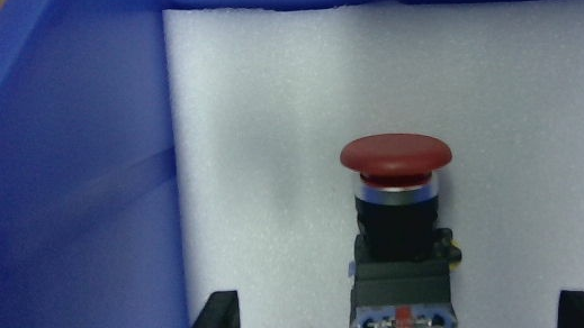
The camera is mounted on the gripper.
Quick check: the red button @ <401, 156> or the blue bin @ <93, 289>, which is closer to the claw?
the red button
